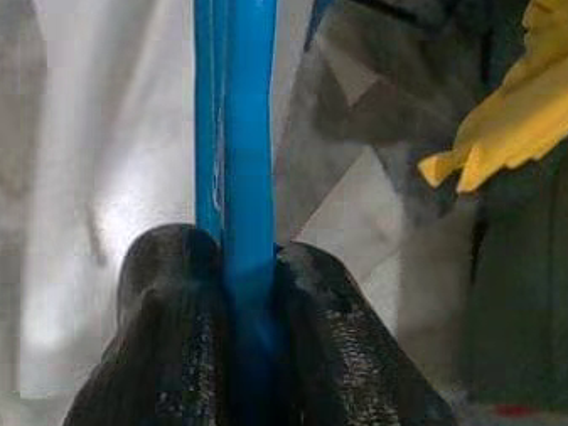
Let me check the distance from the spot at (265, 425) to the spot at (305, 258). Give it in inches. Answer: 0.8 in
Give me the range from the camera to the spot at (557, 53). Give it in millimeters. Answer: 812 mm
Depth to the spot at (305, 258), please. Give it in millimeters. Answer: 84 mm
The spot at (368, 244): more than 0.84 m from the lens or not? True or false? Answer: true
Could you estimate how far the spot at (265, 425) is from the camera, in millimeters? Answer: 71 mm
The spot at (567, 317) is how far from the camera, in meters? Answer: 0.880 m
